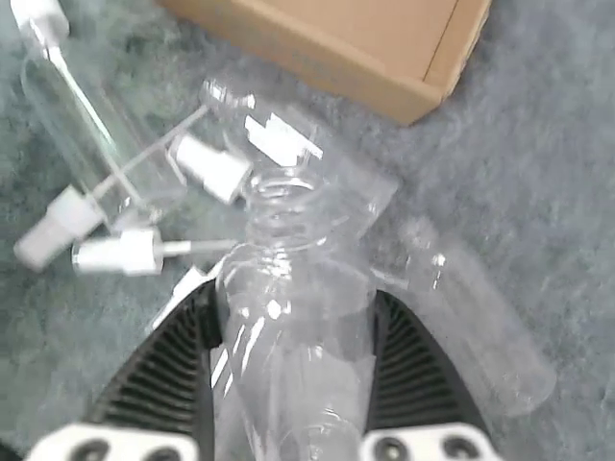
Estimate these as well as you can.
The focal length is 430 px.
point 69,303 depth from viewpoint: 24.0 centimetres.
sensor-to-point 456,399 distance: 8.9 centimetres.
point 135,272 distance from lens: 22.8 centimetres.
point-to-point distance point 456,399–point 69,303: 22.3 centimetres.
